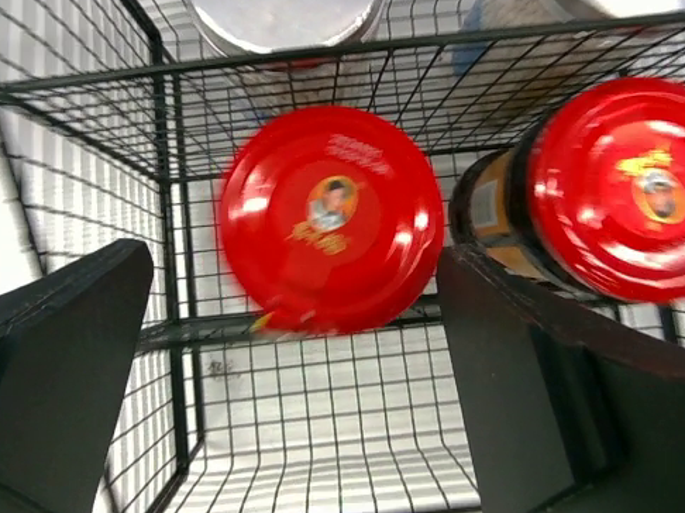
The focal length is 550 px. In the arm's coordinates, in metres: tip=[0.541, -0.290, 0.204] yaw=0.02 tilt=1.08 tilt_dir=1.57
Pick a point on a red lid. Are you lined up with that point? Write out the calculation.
Red lid: at (331, 202)
Spot straight below the gripper: (291, 254)
Gap right in the picture ≈ 0.011 m
Gap up in the picture ≈ 0.014 m
Picture right, in the arm's axes = (cos(yaw), sin(yaw)) = (cos(0.02), sin(0.02)) = (1.000, 0.020)
Picture up, in the arm's axes = (-sin(yaw), cos(yaw)) = (-0.020, 1.000)
Move = gap right * picture right + gap up * picture up = 0.011 * (1.000, 0.020) + 0.014 * (-0.020, 1.000) = (0.011, 0.014) m
Goal = tip + move = (0.541, -0.290) + (0.011, 0.014) = (0.552, -0.276) m
Length of the move = sqrt(0.011^2 + 0.014^2) = 0.018 m
Lined up (within 0.02 m)? 0.018 < 0.02, so yes
